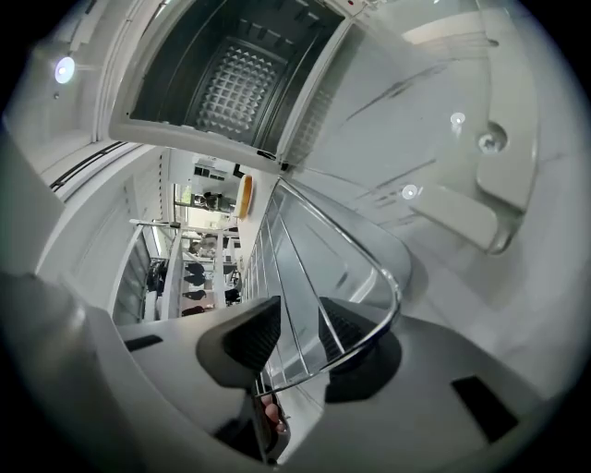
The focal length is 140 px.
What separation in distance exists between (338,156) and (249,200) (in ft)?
1.004

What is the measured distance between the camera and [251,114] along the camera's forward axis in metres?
0.313

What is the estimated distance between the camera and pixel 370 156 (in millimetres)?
106

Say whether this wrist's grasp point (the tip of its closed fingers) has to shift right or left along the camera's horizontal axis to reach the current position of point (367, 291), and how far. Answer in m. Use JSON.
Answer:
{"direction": "right", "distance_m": 0.068}

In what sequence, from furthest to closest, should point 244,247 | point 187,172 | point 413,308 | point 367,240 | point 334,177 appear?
point 187,172
point 244,247
point 334,177
point 367,240
point 413,308

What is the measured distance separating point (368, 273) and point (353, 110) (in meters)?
0.174

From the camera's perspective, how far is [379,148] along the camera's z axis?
0.327 feet

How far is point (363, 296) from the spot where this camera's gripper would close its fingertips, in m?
0.064

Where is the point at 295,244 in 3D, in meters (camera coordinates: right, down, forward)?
(-0.005, 0.018, 0.192)

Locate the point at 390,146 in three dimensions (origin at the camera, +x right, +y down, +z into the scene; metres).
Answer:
(0.075, -0.069, 0.091)

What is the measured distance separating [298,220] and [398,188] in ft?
0.422

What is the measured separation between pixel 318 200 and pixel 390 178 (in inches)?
3.26

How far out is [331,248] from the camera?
143mm

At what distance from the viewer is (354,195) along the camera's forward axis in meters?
0.120

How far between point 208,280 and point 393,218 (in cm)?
205.4

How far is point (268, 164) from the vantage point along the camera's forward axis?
0.630 ft

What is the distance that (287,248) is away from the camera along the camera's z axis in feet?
0.680

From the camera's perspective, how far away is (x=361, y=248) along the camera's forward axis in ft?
0.383

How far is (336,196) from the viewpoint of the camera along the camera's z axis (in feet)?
0.449

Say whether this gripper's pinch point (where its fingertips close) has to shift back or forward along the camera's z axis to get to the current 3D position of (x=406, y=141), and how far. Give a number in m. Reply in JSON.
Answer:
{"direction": "back", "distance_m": 0.027}

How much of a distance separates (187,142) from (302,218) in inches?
7.08

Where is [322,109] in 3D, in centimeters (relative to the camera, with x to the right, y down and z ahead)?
(3.5, -17.8, 16.4)

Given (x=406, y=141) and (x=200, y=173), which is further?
(x=200, y=173)

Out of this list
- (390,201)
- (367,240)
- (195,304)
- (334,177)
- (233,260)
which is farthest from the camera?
(233,260)

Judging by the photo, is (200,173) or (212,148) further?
(200,173)

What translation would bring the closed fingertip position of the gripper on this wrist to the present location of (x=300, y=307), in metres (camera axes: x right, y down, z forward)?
(0.010, 0.043, 0.059)

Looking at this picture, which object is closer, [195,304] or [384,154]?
[384,154]
